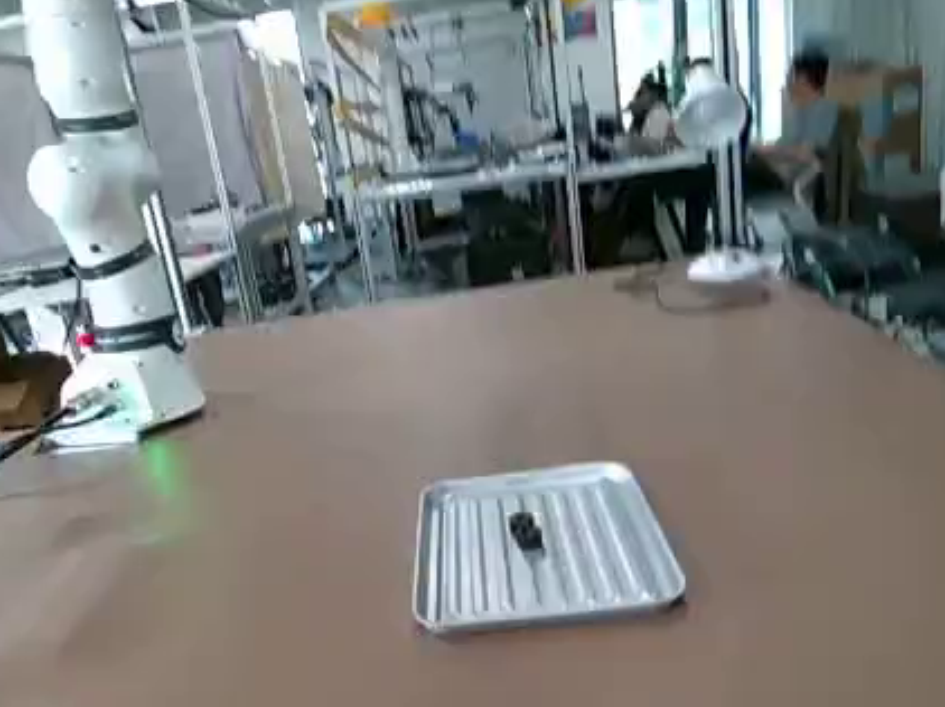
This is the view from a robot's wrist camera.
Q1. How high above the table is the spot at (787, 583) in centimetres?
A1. 0

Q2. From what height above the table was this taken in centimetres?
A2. 34

